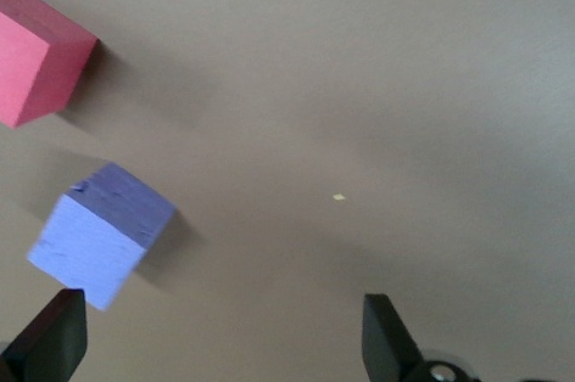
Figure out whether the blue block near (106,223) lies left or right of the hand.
left
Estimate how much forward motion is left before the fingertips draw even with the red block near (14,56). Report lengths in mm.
roughly 112 millimeters
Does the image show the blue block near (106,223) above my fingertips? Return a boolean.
true
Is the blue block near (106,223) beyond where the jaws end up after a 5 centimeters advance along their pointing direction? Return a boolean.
true
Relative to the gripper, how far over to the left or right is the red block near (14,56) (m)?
0.127 meters to the left
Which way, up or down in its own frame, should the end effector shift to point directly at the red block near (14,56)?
up
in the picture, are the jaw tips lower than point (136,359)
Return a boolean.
false
